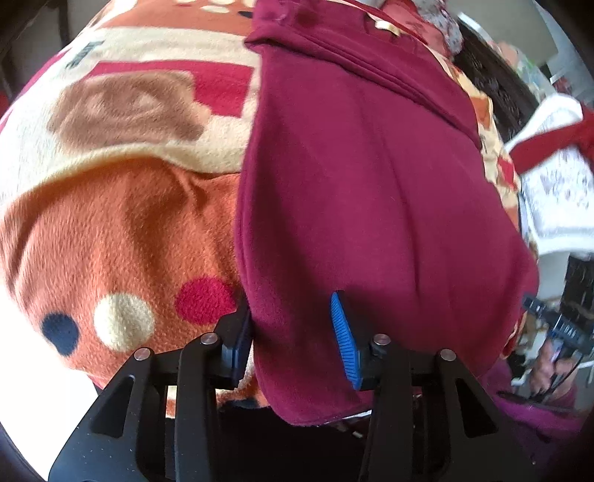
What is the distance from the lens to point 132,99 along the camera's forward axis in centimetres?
11.5

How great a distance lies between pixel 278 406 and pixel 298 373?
0.080 feet

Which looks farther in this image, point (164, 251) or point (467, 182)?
point (467, 182)

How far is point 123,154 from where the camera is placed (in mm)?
104

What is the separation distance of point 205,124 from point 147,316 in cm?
12.8

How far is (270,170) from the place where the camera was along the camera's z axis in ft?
0.41

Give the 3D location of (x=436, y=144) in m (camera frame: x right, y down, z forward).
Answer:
(0.156, -0.108, 0.198)

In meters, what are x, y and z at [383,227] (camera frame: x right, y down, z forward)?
(0.056, -0.010, 0.135)

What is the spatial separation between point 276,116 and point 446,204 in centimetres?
16.8

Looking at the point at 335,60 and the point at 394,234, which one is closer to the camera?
the point at 394,234

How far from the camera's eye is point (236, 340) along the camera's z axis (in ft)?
0.25

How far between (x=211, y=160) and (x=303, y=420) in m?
0.16

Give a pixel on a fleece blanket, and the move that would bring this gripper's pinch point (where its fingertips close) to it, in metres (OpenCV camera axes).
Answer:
[111, 230], offset (-0.094, -0.041, -0.040)

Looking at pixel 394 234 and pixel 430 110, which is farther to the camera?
pixel 430 110

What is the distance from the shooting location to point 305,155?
138 mm

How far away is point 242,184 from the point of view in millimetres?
117

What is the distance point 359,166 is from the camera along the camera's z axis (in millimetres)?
144

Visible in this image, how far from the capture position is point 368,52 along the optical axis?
197 mm
